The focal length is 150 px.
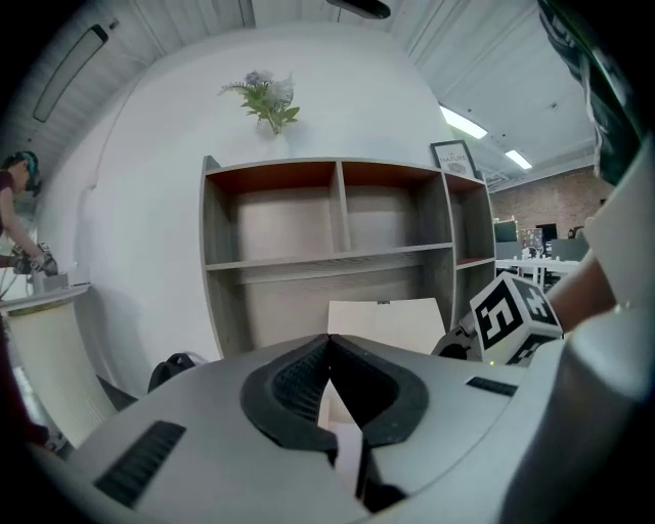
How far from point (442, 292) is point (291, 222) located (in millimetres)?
521

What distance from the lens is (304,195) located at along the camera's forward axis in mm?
445

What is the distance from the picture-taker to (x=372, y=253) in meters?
0.335

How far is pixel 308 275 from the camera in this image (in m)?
0.450

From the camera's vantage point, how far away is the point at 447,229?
0.383 m

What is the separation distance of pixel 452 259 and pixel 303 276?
0.441 m

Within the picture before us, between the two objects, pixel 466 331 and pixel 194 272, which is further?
pixel 194 272

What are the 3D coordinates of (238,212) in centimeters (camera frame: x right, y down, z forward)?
(-26.9, -14.6, 41.8)

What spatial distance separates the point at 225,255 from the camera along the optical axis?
1.244ft

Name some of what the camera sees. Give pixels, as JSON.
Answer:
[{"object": "black bag", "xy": [175, 369]}, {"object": "plant", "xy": [267, 97]}, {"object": "thin strip", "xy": [348, 462]}]

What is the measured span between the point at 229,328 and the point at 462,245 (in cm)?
88.0

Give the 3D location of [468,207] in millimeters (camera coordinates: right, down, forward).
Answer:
(587, -224, 498)

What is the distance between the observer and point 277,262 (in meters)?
0.307

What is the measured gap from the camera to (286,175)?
360 millimetres

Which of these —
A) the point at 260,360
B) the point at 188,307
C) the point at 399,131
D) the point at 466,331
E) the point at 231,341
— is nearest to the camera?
the point at 260,360

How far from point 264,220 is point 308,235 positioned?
14.0cm

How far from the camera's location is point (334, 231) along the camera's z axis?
42.5 centimetres

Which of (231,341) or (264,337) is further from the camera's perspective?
(264,337)
